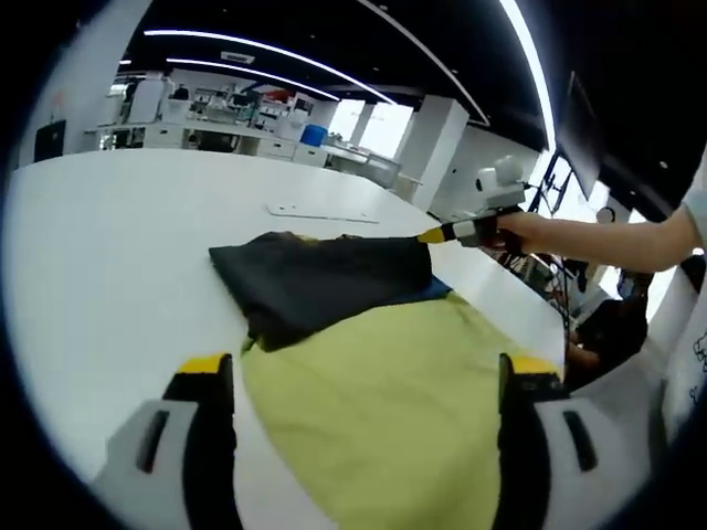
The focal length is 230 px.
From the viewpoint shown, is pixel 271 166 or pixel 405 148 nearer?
pixel 271 166

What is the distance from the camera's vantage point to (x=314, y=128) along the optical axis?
2.221 metres

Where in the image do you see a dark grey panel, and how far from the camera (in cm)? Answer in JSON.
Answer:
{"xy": [315, 282], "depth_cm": 27.3}

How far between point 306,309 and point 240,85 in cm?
707.0

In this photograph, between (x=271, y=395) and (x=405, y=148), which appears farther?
(x=405, y=148)

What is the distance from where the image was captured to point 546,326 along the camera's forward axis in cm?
43.9

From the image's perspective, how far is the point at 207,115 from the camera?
328.8 centimetres

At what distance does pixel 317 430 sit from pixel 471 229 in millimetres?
287

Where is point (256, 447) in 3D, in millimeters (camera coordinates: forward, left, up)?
(102, 68, -120)

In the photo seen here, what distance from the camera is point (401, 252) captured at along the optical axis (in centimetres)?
34.2

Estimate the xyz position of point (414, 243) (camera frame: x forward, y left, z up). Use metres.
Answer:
(0.348, -0.078, 0.026)

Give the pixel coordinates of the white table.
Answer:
(99, 254)

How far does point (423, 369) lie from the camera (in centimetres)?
21.7

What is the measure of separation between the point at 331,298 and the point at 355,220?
1.012ft

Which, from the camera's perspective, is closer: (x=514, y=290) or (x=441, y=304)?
(x=441, y=304)

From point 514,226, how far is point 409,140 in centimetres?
450.7

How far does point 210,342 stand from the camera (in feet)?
0.507

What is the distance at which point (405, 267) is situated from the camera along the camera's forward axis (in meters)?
0.345

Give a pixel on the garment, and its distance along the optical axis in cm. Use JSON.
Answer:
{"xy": [365, 364], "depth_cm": 19.9}

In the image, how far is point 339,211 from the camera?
21.84 inches
